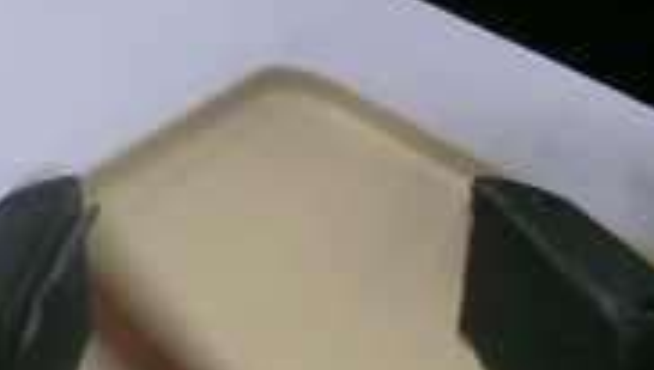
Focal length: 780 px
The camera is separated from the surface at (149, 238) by 0.247 m.
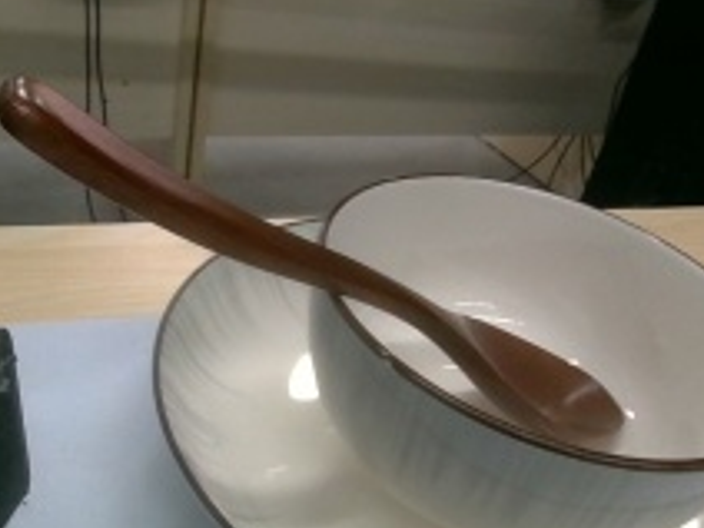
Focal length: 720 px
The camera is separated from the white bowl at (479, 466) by 0.138 m.
